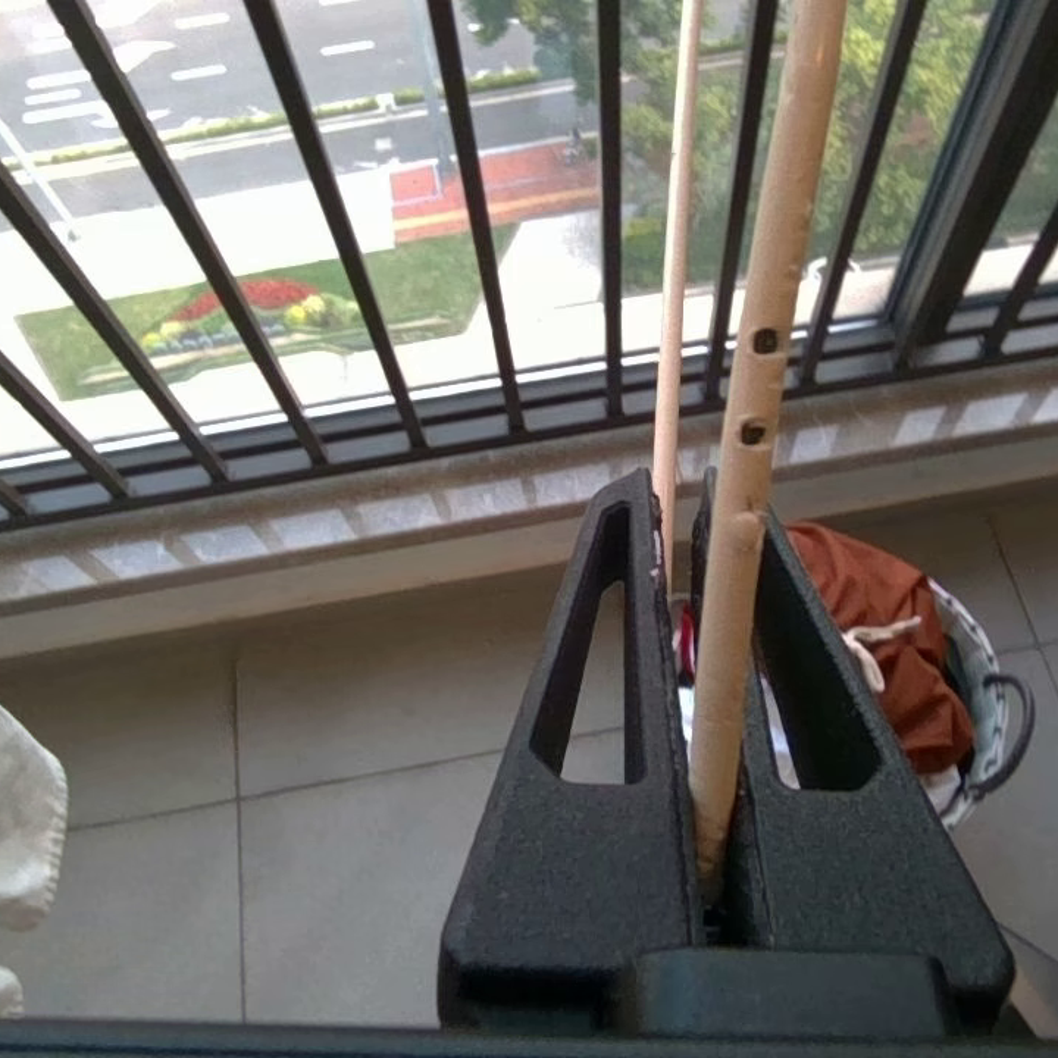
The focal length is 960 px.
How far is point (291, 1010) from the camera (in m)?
1.26
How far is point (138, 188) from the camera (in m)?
0.82
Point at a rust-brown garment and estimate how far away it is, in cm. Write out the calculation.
Location: (873, 589)
Opposite edges: (846, 537), (966, 756)
Span in the image = √((966 − 846)² + (756 − 537)²) = 250 px
True span ≈ 26.2 cm
Depth = focal length × true span ÷ span in the image = 960 × 26.2 ÷ 250 = 100.6 cm
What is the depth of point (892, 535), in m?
1.49
